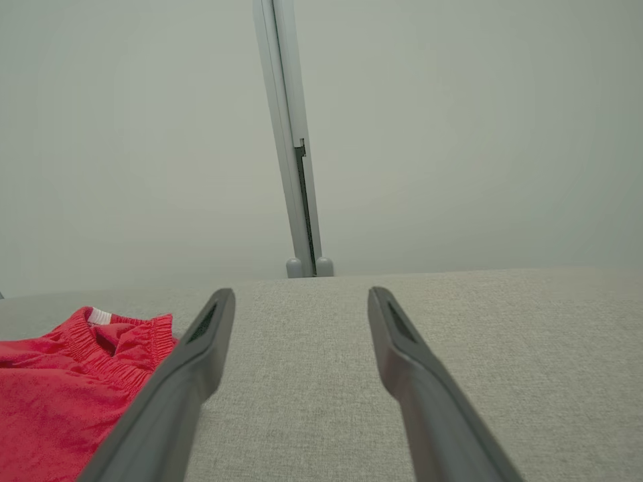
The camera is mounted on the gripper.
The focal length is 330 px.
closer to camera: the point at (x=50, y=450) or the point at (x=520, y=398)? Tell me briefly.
The point at (x=50, y=450) is closer to the camera.
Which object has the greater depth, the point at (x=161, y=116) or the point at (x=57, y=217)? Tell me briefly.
The farther one is the point at (x=57, y=217).
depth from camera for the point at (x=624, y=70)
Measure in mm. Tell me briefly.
552mm from the camera.
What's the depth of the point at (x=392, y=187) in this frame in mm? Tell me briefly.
Looks like 674mm.
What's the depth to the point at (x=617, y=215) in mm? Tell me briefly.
About 656mm from the camera.
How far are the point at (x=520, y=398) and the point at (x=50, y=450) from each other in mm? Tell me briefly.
298mm
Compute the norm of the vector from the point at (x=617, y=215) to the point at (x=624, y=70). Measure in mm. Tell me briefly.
Roughly 262mm in a straight line.
